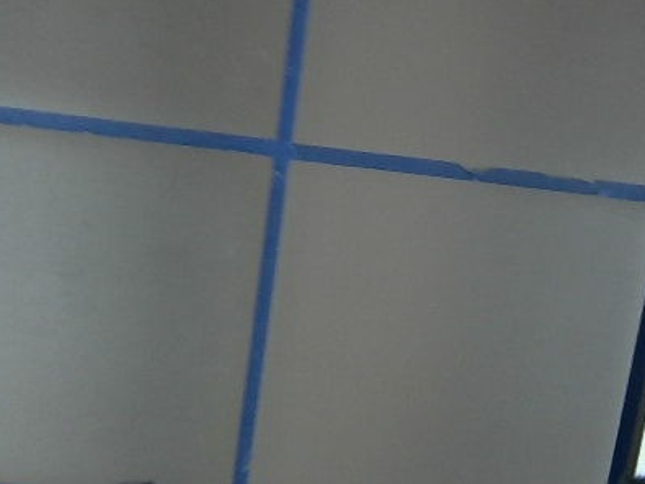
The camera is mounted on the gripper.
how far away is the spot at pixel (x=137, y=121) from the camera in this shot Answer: The spot at pixel (x=137, y=121) sits about 0.448 m away.
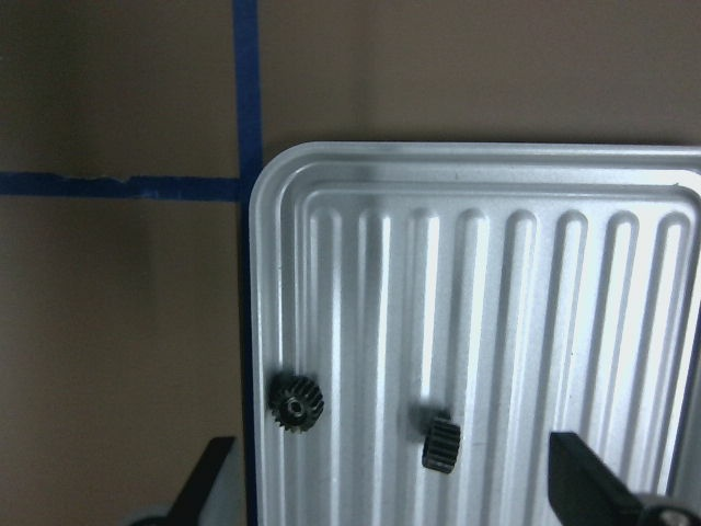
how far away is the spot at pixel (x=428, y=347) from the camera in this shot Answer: The spot at pixel (x=428, y=347) sits about 0.227 m away.
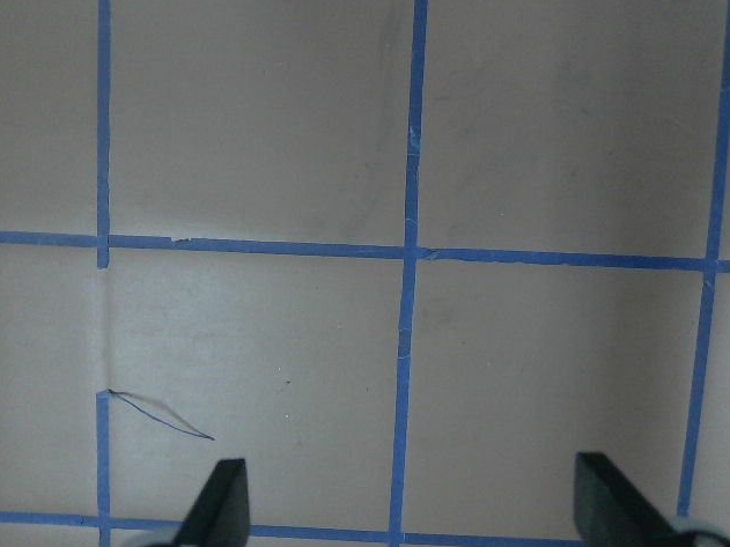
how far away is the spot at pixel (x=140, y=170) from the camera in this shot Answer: The spot at pixel (x=140, y=170) sits about 0.428 m away.
